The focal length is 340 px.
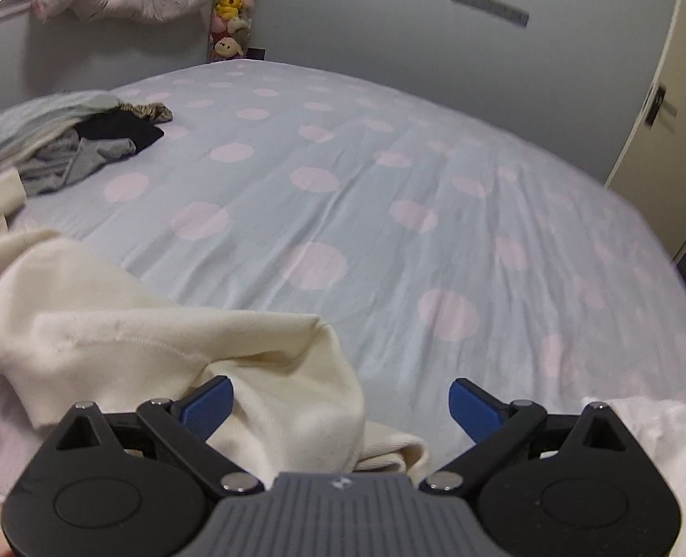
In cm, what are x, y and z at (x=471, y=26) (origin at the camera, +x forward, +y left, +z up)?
(140.7, -69.0, 137.0)

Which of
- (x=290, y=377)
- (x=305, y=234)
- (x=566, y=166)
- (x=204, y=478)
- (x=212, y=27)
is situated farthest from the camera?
(x=212, y=27)

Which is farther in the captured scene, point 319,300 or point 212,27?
point 212,27

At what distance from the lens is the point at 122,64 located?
1.31 m

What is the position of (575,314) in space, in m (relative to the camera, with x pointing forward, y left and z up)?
(0.384, -0.309, -0.044)

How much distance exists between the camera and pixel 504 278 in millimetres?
401

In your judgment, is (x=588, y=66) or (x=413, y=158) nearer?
(x=413, y=158)

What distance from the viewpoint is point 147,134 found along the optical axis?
47.4cm

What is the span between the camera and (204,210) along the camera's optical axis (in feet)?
1.23

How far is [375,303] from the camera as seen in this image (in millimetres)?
323

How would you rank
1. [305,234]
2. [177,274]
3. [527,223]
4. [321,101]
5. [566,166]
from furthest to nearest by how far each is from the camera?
[566,166], [321,101], [527,223], [305,234], [177,274]

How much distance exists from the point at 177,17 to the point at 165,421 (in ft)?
7.55

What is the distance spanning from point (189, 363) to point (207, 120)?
0.56 metres

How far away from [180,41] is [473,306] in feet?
7.44

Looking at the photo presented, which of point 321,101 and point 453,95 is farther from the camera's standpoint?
point 453,95

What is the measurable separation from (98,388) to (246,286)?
0.17 m

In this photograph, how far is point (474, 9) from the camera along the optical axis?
1.34 m

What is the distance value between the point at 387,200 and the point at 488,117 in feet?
5.29

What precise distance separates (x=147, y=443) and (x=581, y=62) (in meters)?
2.14

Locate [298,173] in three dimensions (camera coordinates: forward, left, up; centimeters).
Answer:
(47.5, 6.3, 14.9)

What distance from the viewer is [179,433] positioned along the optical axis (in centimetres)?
6.9

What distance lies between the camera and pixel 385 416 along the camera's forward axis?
24.0 cm

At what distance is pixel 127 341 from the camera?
0.17m
